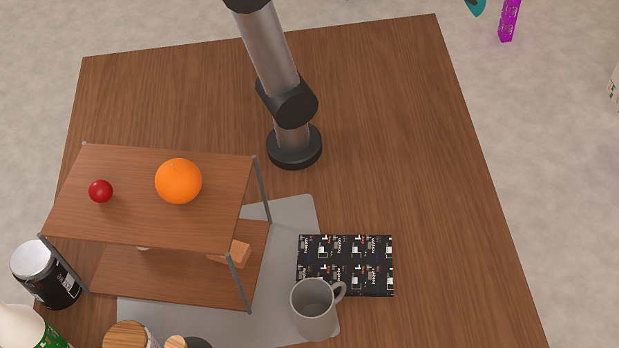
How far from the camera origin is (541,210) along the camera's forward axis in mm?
2213

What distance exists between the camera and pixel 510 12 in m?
2.62

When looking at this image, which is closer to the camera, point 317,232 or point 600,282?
point 317,232

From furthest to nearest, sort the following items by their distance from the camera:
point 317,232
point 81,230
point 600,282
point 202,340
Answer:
1. point 600,282
2. point 317,232
3. point 81,230
4. point 202,340

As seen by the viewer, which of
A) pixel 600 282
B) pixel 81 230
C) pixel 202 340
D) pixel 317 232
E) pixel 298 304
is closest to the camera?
pixel 202 340

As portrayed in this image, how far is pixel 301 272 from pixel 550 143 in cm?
153.9

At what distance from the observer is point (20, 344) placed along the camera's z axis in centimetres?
102.6

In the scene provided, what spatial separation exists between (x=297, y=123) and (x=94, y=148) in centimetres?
41.9

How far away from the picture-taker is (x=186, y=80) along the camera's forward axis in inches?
64.57

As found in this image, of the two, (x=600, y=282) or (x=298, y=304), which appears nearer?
(x=298, y=304)

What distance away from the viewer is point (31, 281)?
114.9 cm

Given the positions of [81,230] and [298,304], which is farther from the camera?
[298,304]

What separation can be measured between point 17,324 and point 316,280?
1.703ft

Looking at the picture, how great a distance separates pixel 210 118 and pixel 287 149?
0.26 metres

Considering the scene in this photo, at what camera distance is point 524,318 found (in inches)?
45.91

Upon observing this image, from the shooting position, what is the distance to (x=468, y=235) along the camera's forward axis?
50.61 inches

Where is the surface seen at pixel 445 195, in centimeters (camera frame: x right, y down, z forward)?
(30.5, 4.9, 135.0)

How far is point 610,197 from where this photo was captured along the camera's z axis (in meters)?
2.22

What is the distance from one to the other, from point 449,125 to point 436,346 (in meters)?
0.56

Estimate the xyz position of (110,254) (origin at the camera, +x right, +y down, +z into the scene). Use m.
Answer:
(-0.435, 0.176, 1.317)

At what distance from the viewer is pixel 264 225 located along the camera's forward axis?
4.361 ft

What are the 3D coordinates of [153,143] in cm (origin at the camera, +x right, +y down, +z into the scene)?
(-39.1, -7.7, 151.4)

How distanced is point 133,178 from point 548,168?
1721 millimetres
